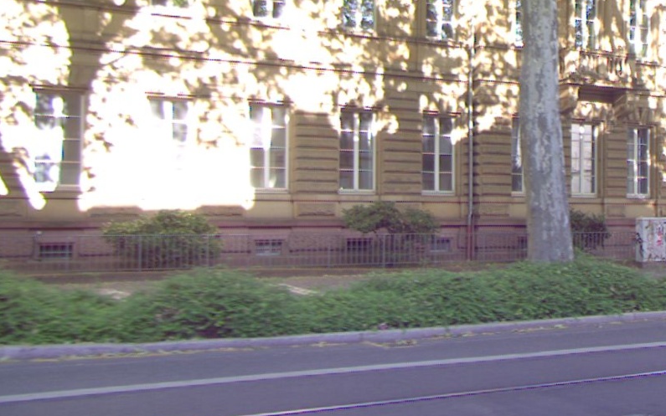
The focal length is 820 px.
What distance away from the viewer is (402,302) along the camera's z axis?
36.7 feet

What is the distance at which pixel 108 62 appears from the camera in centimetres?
2112

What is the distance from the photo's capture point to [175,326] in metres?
10.2

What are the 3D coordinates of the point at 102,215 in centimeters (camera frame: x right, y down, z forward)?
(-536, 16, 2097)

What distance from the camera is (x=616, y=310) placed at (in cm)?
1178

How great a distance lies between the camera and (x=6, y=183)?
20458 millimetres

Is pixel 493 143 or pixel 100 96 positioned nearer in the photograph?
pixel 100 96

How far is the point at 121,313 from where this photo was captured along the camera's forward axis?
32.8ft

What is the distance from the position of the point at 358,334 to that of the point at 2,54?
13.6 metres

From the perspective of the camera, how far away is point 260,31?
73.2ft

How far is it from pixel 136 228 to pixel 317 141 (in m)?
5.94

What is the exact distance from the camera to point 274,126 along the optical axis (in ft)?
85.6

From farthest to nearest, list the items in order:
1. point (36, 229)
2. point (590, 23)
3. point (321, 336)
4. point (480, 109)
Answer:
1. point (590, 23)
2. point (480, 109)
3. point (36, 229)
4. point (321, 336)

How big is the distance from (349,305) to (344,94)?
41.6ft

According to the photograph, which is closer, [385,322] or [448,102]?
[385,322]

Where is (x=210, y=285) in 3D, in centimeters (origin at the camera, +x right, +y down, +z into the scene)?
(-144, 90, 1054)

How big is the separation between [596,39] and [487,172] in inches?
229

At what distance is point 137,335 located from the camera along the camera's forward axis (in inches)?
392

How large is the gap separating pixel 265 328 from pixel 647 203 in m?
19.3

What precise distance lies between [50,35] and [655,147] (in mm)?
17934

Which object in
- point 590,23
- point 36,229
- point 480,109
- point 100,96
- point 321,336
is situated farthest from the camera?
point 590,23

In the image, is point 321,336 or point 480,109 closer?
point 321,336

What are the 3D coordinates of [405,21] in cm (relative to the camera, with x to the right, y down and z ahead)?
(210, -515, 2356)
